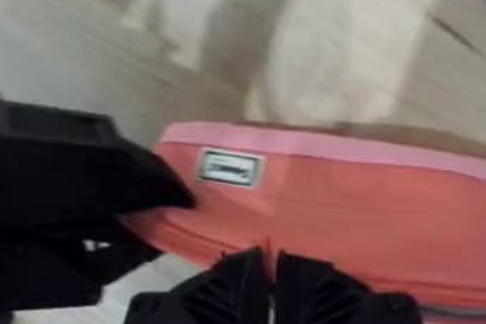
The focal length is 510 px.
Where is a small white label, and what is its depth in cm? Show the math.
Location: (231, 168)
Opposite edges: (200, 163), (260, 172)
Size in the image = √((260 - 200)² + (172 - 163)²) = 61 px
Actual size ≈ 3.5 cm
Distance from the camera = focal length · actual size / size in the image = 510 · 3.5 / 61 = 29.3 cm
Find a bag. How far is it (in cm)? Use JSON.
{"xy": [417, 215], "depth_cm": 24.7}
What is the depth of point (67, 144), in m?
0.205
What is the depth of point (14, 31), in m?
0.321
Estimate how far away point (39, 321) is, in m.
0.445
